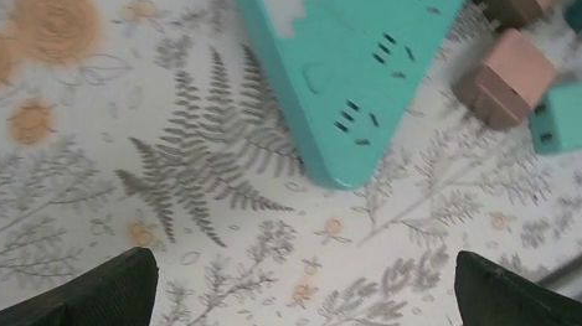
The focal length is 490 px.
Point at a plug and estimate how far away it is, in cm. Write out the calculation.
Location: (504, 88)
Edge pixels: (483, 60), (533, 106)
Size in the image = √((533 - 483)² + (106 - 60)²) = 68 px
True size ≈ 4.1 cm
Distance = focal length × true size / size in the image = 490 × 4.1 / 68 = 29.5 cm
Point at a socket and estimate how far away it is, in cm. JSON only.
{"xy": [349, 16], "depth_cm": 24.7}
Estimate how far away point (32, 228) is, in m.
0.25
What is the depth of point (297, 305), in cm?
28.1
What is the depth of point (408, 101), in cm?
26.4
